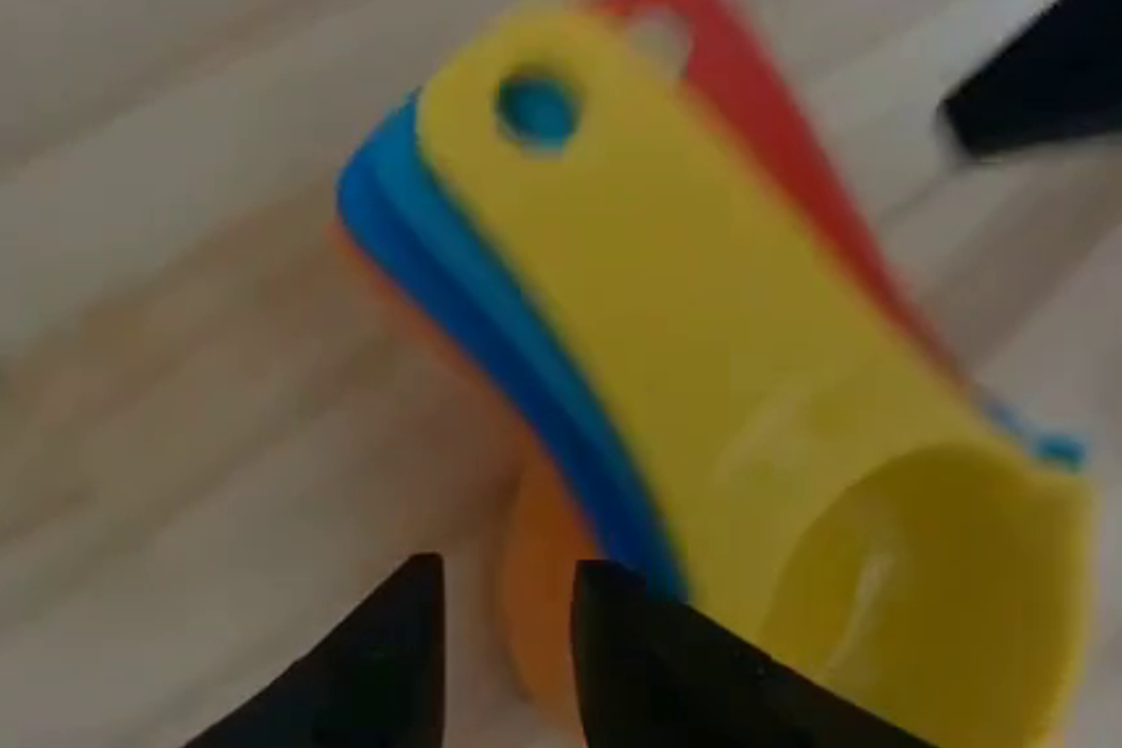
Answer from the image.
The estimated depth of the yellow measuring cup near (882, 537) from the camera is 5.4 in.
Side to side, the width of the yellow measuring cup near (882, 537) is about 1.4 in.
